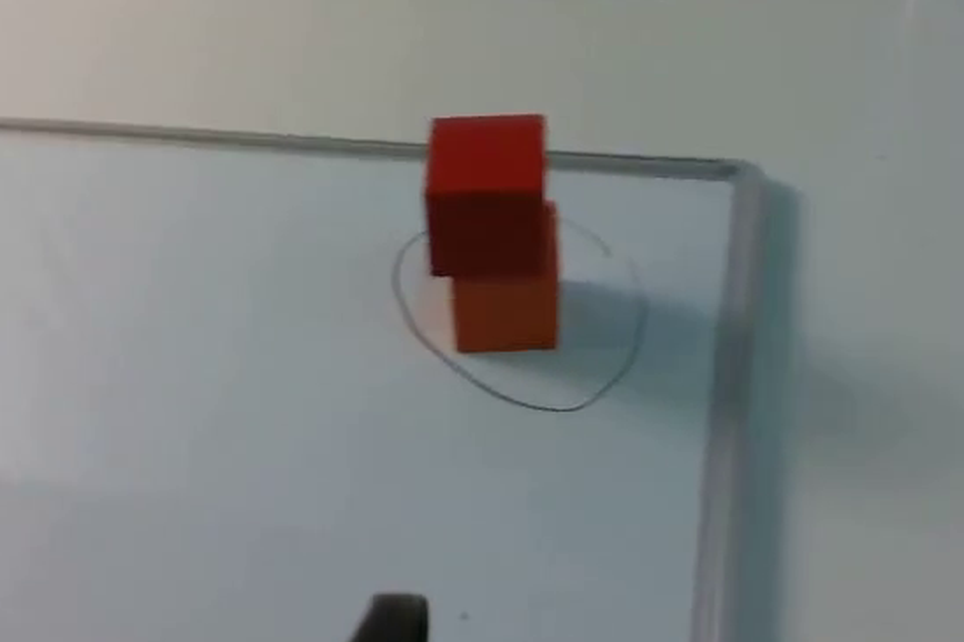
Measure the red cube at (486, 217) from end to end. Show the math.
Real span: about 6.7 cm
Edges: (483, 116), (489, 275)
Span in the image = sqrt((489 - 483)^2 + (275 - 116)^2) = 159 px
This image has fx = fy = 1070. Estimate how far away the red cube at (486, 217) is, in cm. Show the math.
Depth = focal length * real span / span in the image = 1070 * 6.7 / 159 = 45.1 cm
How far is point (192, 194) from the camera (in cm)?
61.1
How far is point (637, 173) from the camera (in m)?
0.588
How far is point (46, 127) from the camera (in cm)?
66.8
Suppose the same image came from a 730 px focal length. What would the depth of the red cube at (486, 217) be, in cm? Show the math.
Depth = focal length * real span / span in the image = 730 * 6.7 / 159 = 30.8 cm
